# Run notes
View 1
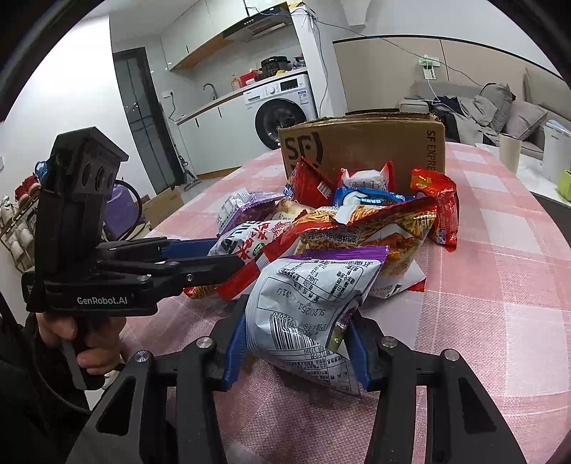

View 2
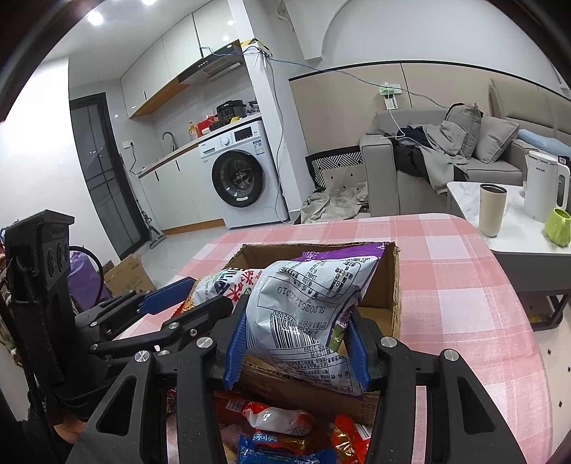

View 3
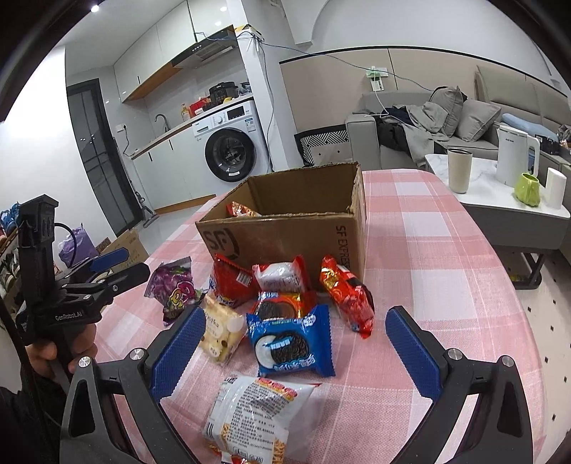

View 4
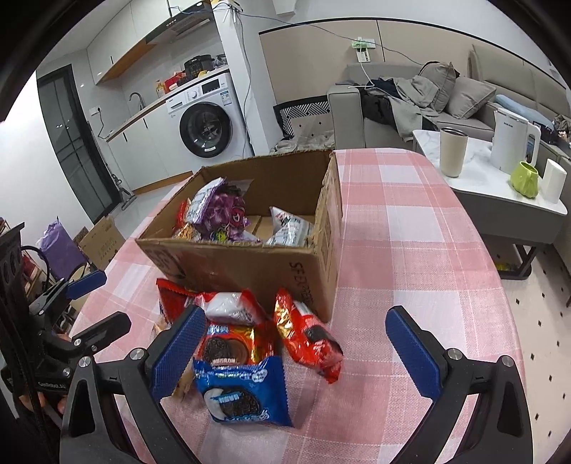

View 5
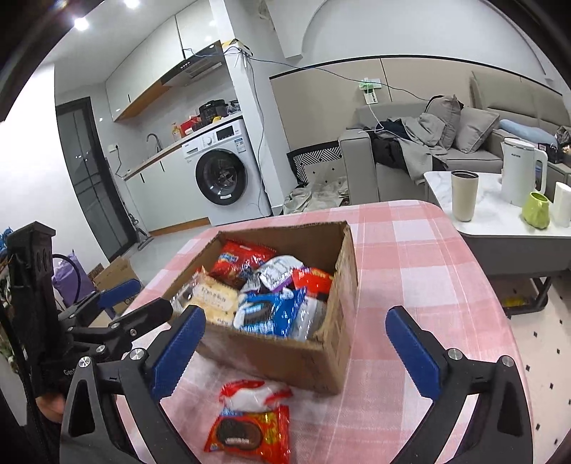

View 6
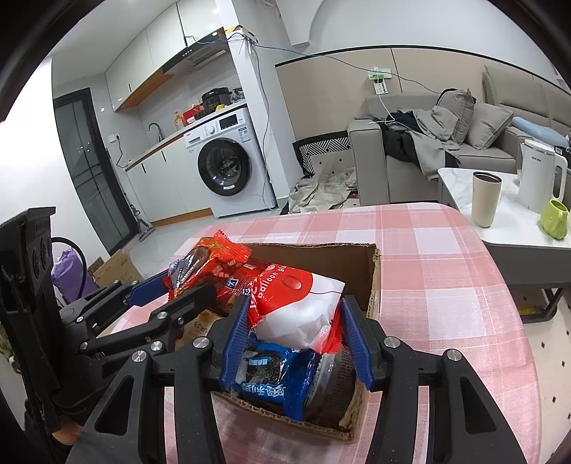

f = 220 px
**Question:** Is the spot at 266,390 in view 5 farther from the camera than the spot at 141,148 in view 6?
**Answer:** No

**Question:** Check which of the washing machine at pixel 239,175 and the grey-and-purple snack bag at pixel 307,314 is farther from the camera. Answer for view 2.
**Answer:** The washing machine

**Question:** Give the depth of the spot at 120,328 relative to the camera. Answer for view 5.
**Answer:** 10.9 centimeters

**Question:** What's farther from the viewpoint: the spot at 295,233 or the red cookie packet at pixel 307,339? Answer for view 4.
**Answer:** The spot at 295,233

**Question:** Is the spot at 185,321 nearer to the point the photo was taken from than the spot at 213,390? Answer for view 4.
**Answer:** Yes

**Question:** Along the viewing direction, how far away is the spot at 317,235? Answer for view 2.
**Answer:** 55.3 centimeters

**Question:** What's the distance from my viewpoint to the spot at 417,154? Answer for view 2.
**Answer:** 120.0 centimeters

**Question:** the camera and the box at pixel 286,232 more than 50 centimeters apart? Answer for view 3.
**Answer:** No

